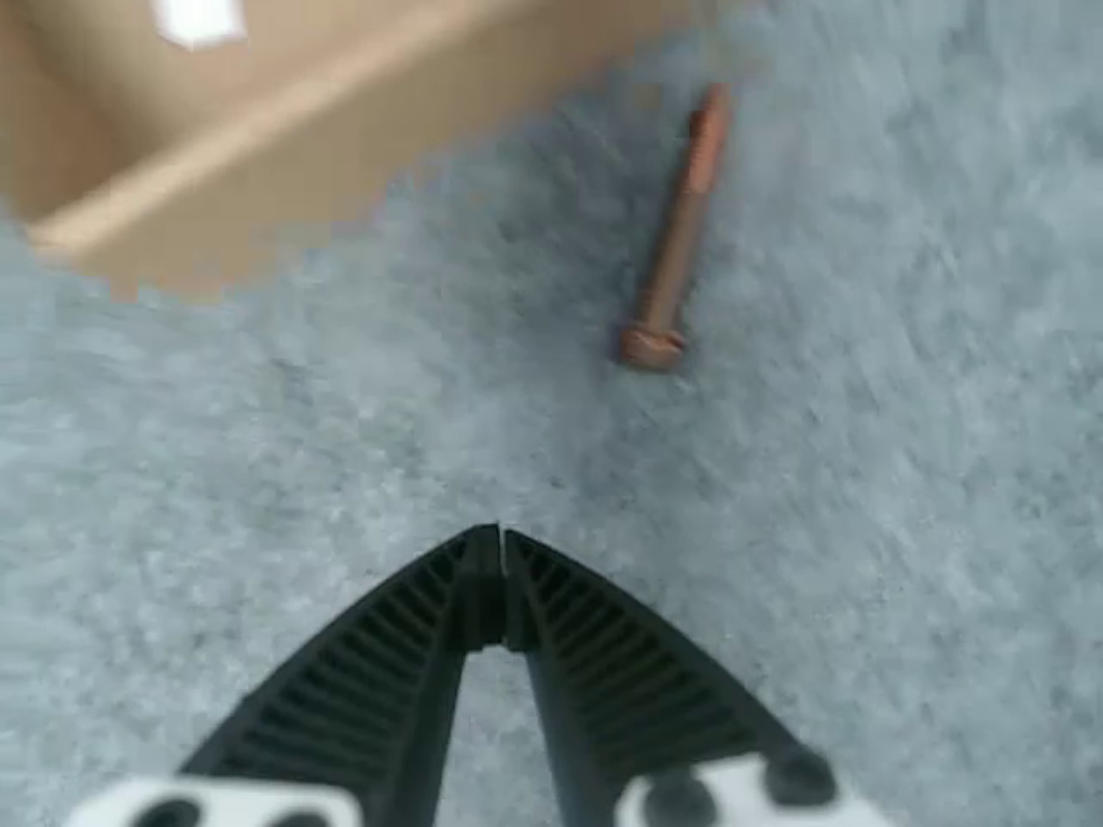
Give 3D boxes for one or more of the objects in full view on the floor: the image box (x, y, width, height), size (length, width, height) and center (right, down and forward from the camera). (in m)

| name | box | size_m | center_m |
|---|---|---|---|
| rusty metal bolt | [620, 83, 111, 287] | [0.077, 0.015, 0.017] | [0.034, -0.048, 0.202] |

